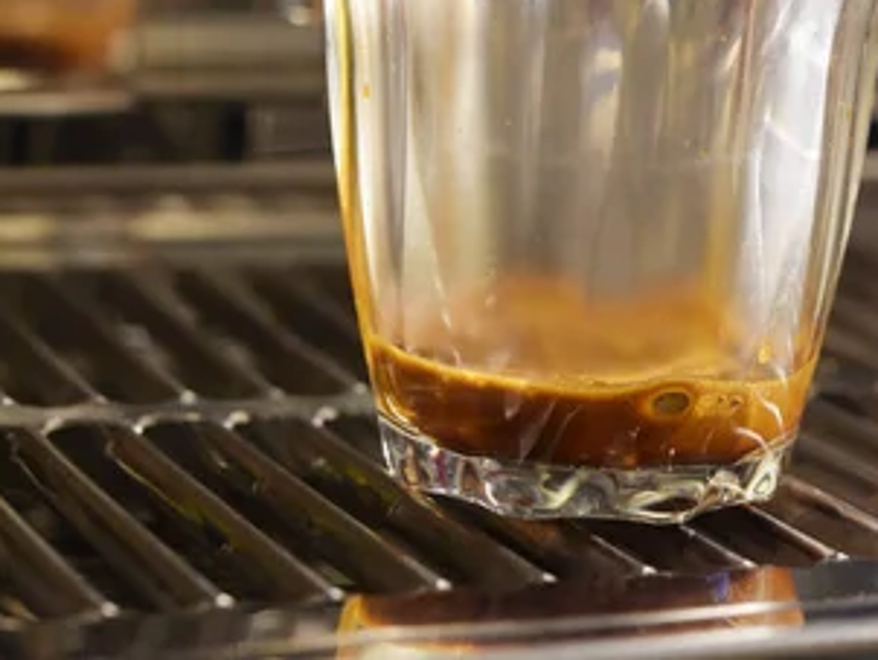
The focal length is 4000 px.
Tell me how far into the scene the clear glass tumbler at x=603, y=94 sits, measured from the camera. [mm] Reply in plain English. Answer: The camera is separated from the clear glass tumbler at x=603, y=94 by 443 mm.
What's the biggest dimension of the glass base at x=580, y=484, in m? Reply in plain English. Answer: The longest side of the glass base at x=580, y=484 is approximately 0.042 m.
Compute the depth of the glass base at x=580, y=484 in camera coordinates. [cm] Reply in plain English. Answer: In this image, the depth of the glass base at x=580, y=484 is roughly 44.3 cm.
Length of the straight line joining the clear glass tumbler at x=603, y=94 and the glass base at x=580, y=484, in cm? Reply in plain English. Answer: The clear glass tumbler at x=603, y=94 and the glass base at x=580, y=484 are 4.3 cm apart.
